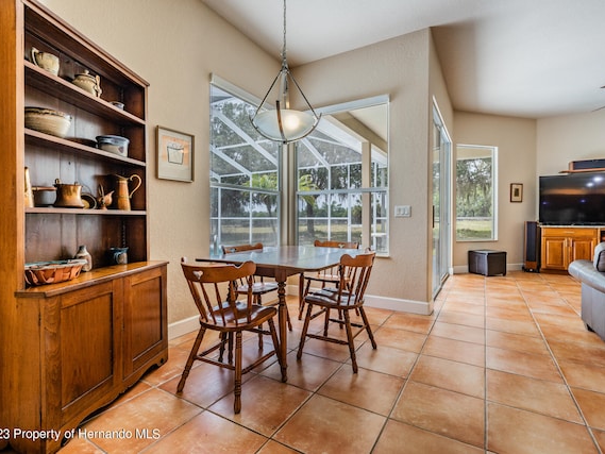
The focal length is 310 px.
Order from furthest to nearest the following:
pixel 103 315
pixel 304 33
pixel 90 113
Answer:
pixel 304 33 → pixel 90 113 → pixel 103 315

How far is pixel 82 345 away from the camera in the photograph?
1572 millimetres

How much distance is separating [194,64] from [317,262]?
7.33 feet

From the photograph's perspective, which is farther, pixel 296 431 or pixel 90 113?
pixel 90 113

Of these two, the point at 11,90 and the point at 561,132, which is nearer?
the point at 11,90

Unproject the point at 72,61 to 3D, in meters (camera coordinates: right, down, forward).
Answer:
(-1.43, -1.04, 1.98)

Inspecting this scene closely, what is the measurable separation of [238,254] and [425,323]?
199 cm

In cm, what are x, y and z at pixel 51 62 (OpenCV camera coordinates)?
(-131, -86, 166)

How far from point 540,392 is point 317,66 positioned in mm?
4073

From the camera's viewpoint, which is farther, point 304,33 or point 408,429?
point 304,33

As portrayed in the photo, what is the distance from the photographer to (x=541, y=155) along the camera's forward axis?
20.1ft

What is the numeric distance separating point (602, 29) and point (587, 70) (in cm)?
115

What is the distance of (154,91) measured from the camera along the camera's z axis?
102 inches

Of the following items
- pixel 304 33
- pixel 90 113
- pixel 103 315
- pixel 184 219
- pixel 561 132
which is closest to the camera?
pixel 103 315

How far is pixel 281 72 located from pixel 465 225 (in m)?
5.21

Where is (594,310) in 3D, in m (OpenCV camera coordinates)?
(2.54, 0.73, 2.60)

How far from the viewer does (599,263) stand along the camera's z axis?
7.83 feet

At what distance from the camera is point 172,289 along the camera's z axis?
275 cm

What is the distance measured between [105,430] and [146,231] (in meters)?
1.20

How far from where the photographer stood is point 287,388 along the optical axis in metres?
1.94

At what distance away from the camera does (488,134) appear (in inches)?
239

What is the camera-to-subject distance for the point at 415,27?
3.32 metres

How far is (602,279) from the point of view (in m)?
2.29
